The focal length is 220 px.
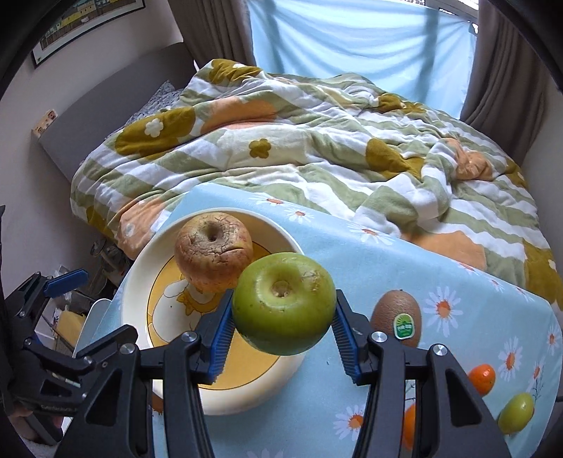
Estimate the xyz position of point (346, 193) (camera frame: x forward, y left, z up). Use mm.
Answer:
(478, -150, 110)

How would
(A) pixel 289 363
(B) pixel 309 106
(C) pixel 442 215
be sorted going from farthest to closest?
(B) pixel 309 106
(C) pixel 442 215
(A) pixel 289 363

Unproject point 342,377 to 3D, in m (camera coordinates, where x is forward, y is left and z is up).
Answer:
(0.156, -0.053, -0.119)

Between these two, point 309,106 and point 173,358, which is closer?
point 173,358

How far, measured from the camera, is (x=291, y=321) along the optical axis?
3.15 inches

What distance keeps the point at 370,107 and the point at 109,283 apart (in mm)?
1658

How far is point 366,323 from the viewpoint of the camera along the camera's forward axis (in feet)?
0.27

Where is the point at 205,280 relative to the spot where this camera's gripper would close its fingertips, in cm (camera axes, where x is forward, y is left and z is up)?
(3.0, 6.0, 0.5)

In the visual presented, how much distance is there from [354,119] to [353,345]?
0.70 meters

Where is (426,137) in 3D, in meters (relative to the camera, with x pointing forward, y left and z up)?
(0.563, -0.503, 0.361)

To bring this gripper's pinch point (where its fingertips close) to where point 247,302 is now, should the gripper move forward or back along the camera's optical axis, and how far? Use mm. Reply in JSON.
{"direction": "back", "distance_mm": 42}

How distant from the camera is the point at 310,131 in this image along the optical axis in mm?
556

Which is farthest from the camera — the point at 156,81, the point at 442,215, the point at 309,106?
the point at 156,81

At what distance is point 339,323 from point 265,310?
3.4 centimetres

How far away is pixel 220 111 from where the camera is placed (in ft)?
2.01

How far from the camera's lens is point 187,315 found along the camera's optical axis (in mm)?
194

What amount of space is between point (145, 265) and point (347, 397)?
0.798ft

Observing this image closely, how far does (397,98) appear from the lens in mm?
716

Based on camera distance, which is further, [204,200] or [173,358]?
[204,200]

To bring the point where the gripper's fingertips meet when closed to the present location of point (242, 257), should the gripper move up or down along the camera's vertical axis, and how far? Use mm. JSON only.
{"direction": "up", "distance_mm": 23}

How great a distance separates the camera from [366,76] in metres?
0.91

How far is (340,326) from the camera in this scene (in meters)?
0.09

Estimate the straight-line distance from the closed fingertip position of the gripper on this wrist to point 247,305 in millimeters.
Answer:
46

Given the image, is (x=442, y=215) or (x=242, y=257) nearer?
(x=242, y=257)

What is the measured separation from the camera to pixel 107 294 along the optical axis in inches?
38.02

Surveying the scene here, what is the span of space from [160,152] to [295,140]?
48.0 cm

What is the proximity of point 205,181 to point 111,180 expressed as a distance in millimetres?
398
